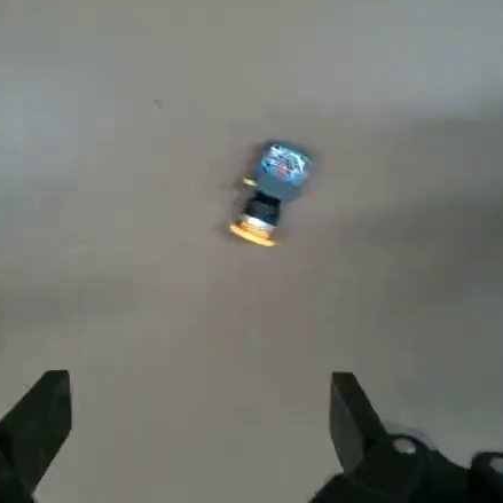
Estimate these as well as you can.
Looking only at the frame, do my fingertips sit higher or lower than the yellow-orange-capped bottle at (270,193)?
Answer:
lower
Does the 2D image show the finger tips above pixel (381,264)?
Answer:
no
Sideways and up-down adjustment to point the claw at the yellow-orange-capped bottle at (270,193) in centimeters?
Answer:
right 3.9, up 5.8
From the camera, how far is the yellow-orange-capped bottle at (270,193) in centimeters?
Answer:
34.1
